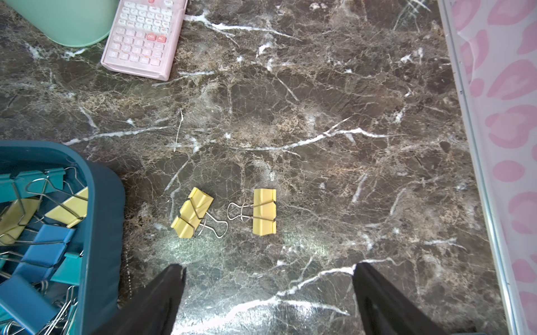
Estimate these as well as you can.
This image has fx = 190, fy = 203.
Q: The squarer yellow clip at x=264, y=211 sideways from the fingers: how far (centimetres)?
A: left: 0.4cm
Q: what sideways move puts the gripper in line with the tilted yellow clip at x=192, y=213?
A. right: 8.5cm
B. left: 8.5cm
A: B
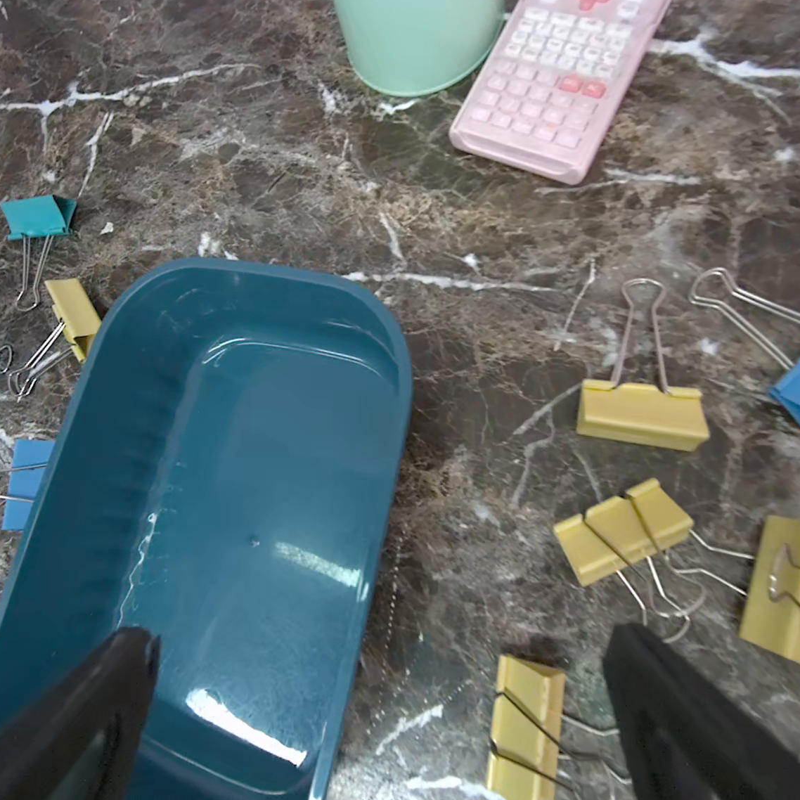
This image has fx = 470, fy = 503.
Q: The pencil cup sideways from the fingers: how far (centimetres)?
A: right: 2.0cm
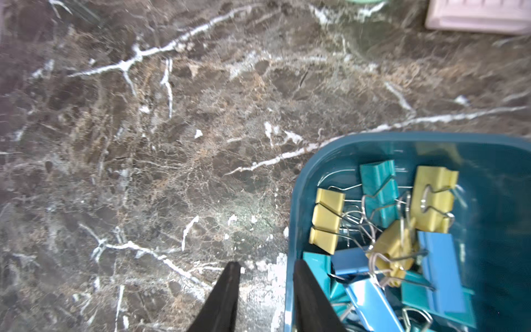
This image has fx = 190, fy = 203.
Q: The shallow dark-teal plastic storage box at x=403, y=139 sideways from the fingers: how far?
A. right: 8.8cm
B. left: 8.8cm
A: A
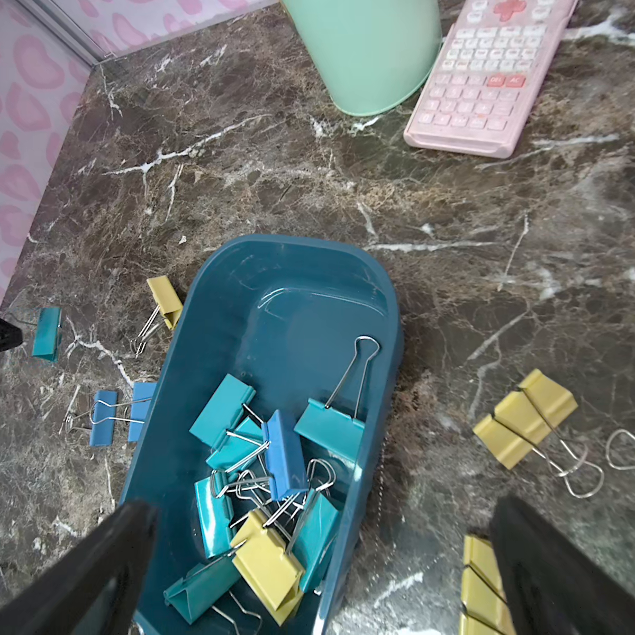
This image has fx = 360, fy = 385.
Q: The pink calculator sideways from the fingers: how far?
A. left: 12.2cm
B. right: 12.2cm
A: B
